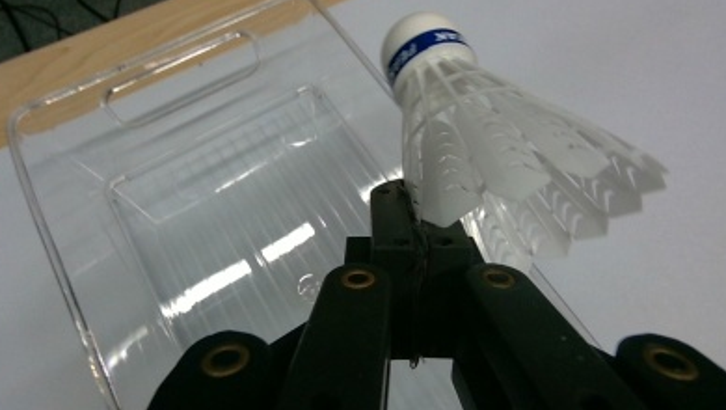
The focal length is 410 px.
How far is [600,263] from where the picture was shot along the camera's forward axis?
241 millimetres

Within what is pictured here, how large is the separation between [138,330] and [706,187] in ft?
1.182

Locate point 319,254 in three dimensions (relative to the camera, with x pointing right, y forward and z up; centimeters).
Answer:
(-2.6, 23.8, -2.9)

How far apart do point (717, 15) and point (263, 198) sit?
385 mm

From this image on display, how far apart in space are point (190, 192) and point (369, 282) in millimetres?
208

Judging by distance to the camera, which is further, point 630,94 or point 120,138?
point 630,94

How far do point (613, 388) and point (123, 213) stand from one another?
0.863 feet

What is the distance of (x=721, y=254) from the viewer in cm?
24.5

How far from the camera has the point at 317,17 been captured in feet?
1.014

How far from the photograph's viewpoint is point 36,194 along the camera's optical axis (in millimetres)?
247

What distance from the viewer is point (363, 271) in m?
0.078

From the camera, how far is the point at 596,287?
0.772ft

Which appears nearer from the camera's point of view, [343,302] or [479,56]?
[343,302]

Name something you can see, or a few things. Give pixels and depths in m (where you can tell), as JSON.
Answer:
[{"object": "shuttlecock", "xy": [492, 146]}, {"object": "tray", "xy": [187, 209], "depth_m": 0.247}]

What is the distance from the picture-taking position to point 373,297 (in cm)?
7.0

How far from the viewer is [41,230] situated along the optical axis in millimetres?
239

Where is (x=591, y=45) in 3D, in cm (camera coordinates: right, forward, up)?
(17.6, 30.6, 12.3)

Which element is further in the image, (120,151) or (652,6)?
(652,6)
